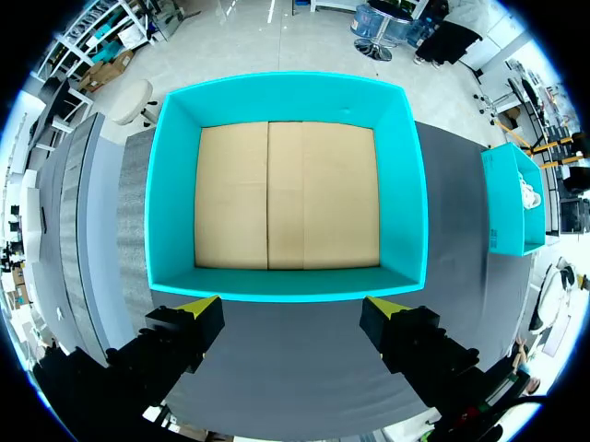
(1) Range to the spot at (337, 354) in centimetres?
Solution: 34.5 centimeters.
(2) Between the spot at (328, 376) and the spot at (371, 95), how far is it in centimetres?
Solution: 56.3 centimeters.
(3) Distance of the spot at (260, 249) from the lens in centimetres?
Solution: 33.9 centimeters.
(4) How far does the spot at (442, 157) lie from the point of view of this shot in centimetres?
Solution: 34.8 centimeters.
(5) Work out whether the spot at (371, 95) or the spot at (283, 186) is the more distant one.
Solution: The spot at (283, 186).
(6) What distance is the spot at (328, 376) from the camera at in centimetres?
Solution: 34.5 centimeters.
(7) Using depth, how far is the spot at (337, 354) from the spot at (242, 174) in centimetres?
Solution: 41.7 centimeters.
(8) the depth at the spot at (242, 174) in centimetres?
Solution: 34.0 centimeters.
